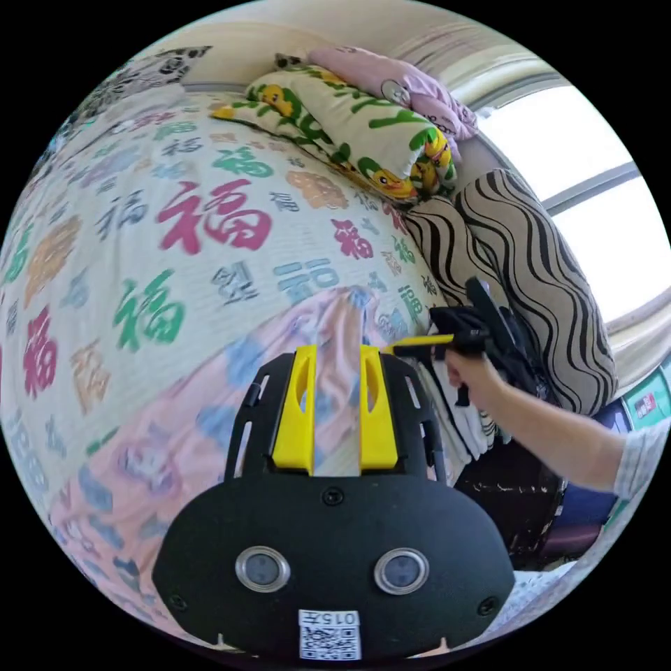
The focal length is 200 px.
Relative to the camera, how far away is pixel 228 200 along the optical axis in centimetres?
28.0

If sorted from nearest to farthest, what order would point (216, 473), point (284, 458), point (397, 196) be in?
point (284, 458), point (216, 473), point (397, 196)

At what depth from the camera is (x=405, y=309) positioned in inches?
18.62

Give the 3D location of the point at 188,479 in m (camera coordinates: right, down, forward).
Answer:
(-0.177, 0.164, 0.156)

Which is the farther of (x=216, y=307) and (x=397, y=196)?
(x=397, y=196)

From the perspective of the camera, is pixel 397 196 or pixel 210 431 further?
pixel 397 196

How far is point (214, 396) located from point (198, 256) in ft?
0.666

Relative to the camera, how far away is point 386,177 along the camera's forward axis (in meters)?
0.477

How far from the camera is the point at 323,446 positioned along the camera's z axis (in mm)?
264

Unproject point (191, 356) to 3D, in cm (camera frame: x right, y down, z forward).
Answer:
(-18.0, 1.8, 20.1)

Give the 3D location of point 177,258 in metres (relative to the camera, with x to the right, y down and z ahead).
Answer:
(-0.232, -0.119, 0.212)

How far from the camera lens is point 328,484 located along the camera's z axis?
0.159 ft

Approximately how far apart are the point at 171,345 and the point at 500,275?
87.2 centimetres

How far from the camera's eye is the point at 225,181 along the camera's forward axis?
0.283 m

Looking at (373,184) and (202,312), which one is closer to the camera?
(202,312)

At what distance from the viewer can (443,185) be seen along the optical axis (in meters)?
0.605

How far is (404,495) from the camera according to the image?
44 mm

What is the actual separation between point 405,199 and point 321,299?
2.023 feet

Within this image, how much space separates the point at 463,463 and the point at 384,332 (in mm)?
492

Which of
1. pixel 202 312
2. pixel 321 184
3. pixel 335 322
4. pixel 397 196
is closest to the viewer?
pixel 202 312

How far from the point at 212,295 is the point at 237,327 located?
59mm

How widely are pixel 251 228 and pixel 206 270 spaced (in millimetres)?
118

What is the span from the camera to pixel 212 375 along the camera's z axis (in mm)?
210
